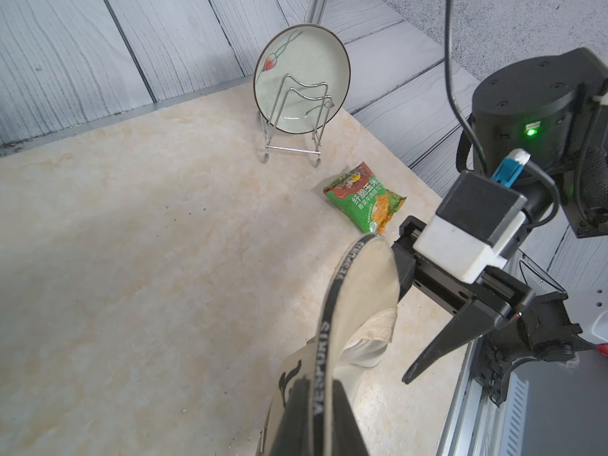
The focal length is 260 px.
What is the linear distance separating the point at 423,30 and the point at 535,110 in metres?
0.551

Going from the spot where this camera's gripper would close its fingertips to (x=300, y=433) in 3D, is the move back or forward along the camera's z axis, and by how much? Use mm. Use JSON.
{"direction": "back", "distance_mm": 30}

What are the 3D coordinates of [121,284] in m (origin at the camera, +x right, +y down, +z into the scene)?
(-0.228, 0.066, 0.320)

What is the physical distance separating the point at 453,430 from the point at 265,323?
0.323 m

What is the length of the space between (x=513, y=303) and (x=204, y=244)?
361mm

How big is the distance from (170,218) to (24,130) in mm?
217

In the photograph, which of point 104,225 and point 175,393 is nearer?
point 175,393

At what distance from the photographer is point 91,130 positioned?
0.417 metres

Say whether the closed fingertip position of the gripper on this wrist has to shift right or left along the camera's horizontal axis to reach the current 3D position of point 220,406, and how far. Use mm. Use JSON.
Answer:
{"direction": "left", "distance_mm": 99}

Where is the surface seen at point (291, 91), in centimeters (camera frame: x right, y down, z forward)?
(-2.1, -23.0, 47.5)

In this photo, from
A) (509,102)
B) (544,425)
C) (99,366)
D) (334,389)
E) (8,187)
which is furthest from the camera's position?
(544,425)

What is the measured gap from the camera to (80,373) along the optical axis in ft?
0.873

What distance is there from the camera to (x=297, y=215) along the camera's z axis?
46.8 centimetres

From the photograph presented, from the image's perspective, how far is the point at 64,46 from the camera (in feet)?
1.167

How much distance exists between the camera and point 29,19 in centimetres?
32.1

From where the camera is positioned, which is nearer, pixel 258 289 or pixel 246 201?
pixel 258 289

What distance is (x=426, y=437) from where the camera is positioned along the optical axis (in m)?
0.350

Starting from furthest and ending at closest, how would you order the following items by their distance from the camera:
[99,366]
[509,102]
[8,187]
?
[8,187] > [99,366] > [509,102]

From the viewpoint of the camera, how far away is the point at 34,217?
327mm

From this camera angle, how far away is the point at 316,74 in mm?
465

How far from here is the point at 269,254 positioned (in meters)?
0.411

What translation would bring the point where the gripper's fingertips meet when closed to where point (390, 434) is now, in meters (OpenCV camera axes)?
(0.117, 0.212, 0.243)

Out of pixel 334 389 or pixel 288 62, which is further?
pixel 288 62

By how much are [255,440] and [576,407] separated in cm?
62.3

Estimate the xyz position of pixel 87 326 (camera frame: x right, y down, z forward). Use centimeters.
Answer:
(-24.4, 10.5, 28.8)

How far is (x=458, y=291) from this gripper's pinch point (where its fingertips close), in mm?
146

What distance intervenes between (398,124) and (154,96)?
0.555 meters
